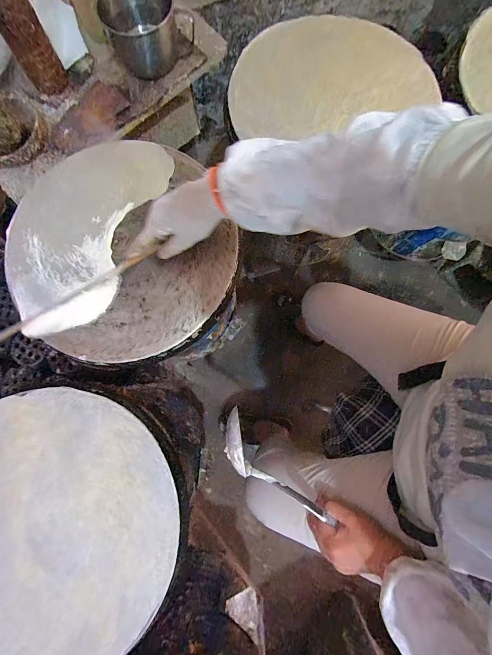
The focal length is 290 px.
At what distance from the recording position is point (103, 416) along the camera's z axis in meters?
0.44

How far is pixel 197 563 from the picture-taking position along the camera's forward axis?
2.476ft

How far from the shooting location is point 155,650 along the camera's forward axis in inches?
20.09

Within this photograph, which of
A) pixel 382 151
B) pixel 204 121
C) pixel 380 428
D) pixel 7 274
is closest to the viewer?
pixel 382 151

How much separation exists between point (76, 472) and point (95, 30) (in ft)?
2.82

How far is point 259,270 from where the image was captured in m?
1.15

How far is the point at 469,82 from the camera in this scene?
53.6 cm

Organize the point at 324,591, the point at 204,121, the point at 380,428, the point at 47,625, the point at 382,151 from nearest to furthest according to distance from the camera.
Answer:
the point at 382,151 → the point at 47,625 → the point at 380,428 → the point at 324,591 → the point at 204,121

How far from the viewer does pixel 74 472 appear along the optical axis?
0.42 metres

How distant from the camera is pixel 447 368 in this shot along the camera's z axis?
0.33m

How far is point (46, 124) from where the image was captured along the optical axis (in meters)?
0.58

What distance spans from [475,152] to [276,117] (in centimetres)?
36.8

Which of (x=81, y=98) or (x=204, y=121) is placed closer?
(x=81, y=98)

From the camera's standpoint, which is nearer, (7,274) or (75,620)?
(75,620)

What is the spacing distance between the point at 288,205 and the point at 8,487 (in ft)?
1.77

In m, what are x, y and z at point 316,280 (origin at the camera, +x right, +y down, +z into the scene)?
(0.285, -0.197, 1.185)

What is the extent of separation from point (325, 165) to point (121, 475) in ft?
1.58

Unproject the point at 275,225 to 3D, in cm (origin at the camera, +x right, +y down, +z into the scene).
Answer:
(3.8, -13.6, 37.8)

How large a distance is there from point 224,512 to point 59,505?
2.496 ft

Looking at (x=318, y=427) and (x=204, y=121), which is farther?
(x=204, y=121)

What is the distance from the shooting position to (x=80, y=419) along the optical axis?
1.437ft

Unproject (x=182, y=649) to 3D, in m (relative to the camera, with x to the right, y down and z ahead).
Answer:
(-0.109, 0.552, 0.529)

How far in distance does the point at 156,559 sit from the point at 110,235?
1.588 feet
